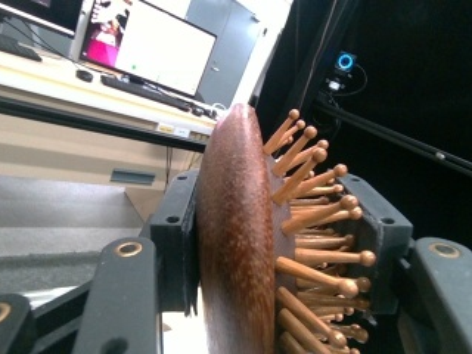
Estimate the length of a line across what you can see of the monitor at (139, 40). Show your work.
True span ≈ 60.6 cm
Endpoints: (87, 22), (206, 63)
Span in the image = √((206 − 87)² + (63 − 22)²) = 126 px
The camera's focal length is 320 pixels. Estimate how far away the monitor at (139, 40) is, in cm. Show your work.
Depth = focal length × true span / span in the image = 320 × 60.6 / 126 = 153.9 cm
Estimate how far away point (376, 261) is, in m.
0.082
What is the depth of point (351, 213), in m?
0.089
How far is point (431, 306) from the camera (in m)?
0.063
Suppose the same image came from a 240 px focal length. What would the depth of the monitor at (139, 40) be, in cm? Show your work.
Depth = focal length × true span / span in the image = 240 × 60.6 / 126 = 115.4 cm
